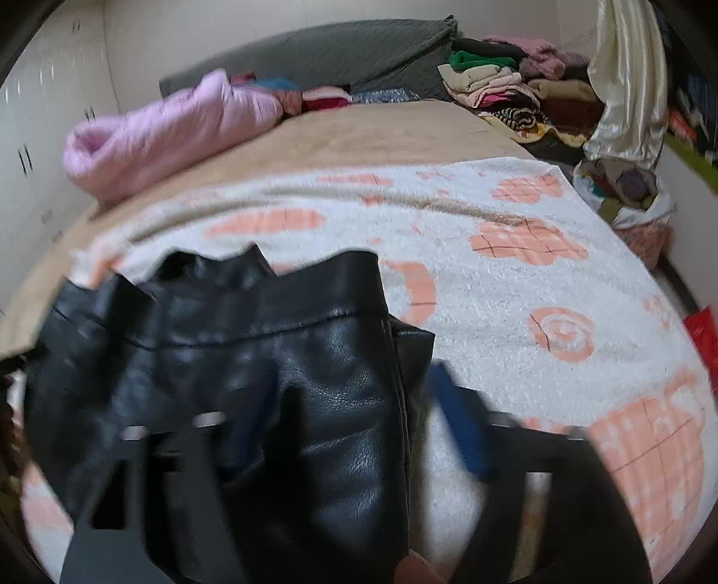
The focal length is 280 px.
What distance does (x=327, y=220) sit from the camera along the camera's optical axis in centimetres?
33.4

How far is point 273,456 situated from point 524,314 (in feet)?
0.674

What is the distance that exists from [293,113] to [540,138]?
3.926ft

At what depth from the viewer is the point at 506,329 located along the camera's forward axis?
0.191 meters

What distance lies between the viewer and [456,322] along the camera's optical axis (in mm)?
204

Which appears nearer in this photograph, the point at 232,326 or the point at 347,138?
the point at 232,326

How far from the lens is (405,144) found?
1.898ft

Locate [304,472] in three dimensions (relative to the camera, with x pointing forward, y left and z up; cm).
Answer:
(10.0, 2.4, -7.8)

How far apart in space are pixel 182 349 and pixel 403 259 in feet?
0.675

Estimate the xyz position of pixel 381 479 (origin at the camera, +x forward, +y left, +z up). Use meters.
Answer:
(0.091, -0.009, -0.074)

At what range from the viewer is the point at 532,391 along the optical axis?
0.498 feet

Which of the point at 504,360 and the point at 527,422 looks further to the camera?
the point at 504,360

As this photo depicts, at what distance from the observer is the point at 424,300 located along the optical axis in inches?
8.75

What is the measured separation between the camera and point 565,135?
2.964 feet

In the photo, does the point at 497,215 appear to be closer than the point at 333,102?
Yes

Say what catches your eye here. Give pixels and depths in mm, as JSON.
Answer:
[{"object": "blanket", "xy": [516, 292], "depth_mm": 217}, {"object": "jacket", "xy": [313, 359], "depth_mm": 132}]

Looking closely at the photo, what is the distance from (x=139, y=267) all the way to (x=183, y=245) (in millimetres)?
81

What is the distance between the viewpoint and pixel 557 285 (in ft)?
0.700
